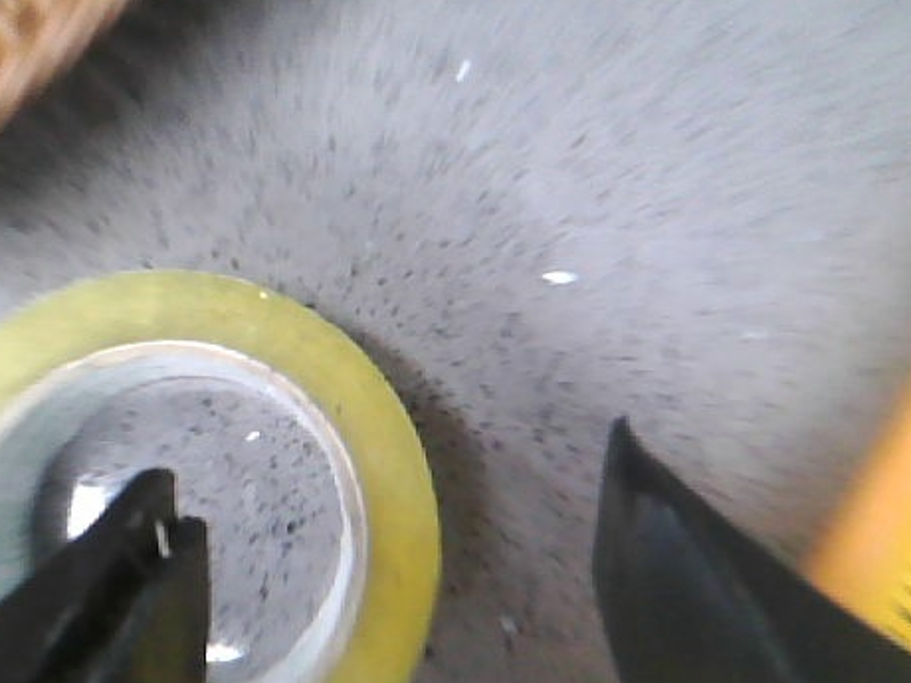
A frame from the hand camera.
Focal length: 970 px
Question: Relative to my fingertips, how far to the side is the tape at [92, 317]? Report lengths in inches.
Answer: Left 2.5 in.

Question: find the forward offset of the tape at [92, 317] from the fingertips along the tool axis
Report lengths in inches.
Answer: 3.6 in.

